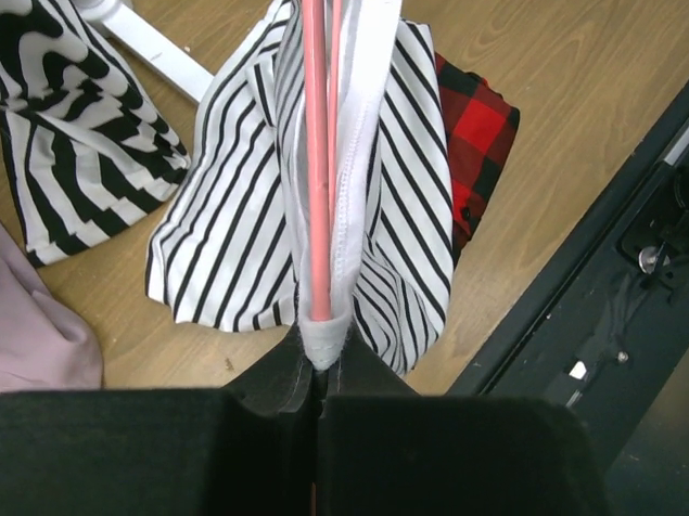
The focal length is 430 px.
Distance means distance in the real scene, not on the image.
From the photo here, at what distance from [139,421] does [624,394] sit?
461mm

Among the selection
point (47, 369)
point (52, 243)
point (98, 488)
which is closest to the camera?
point (98, 488)

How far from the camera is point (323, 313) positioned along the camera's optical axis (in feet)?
0.317

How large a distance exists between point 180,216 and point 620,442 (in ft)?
1.462

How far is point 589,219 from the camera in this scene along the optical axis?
1.360ft

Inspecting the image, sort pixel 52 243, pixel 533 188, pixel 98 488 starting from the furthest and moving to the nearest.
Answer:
pixel 533 188
pixel 52 243
pixel 98 488

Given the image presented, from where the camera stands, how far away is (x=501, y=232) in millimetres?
407

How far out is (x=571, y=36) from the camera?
0.447 metres

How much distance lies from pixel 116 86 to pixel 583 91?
16.99 inches

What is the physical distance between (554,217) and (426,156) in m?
0.149

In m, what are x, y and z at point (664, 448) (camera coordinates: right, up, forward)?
(0.291, -0.173, 0.378)

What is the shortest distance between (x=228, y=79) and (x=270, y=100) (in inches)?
2.51

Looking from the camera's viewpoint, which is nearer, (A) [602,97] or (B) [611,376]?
(B) [611,376]

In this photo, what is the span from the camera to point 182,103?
1.361 feet

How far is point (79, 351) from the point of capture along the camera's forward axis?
1.135 ft

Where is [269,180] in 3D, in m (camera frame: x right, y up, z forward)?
(-0.063, 0.065, 0.359)

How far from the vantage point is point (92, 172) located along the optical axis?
0.372 m

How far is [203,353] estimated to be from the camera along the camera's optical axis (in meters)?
0.376

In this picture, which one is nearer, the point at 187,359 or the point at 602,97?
the point at 187,359

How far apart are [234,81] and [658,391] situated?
19.17 inches

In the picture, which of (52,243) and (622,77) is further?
(622,77)

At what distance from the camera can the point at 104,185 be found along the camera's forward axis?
36.2 centimetres

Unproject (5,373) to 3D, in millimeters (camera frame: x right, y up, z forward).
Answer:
(-259, -88, 323)
